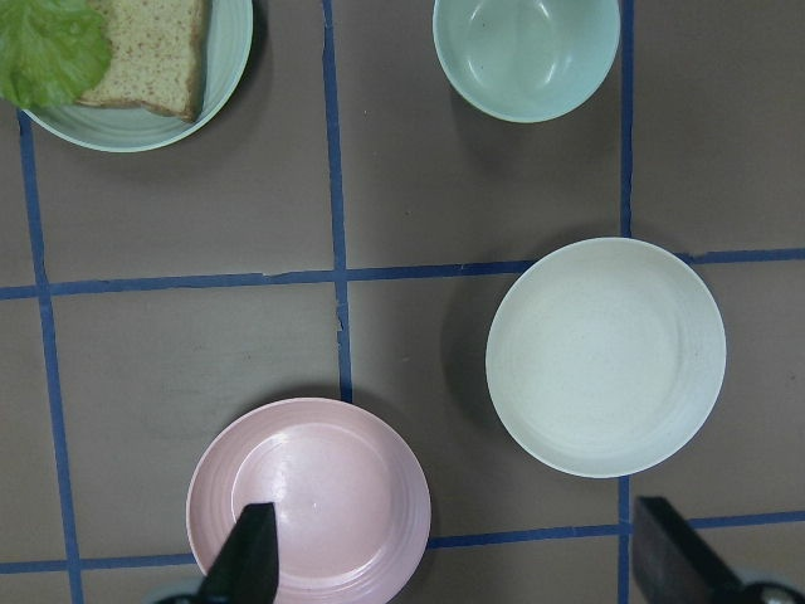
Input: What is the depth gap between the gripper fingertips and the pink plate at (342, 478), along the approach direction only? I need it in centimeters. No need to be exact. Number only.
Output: 34
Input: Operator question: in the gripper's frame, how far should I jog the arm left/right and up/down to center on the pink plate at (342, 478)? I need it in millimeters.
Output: left by 68 / down by 132
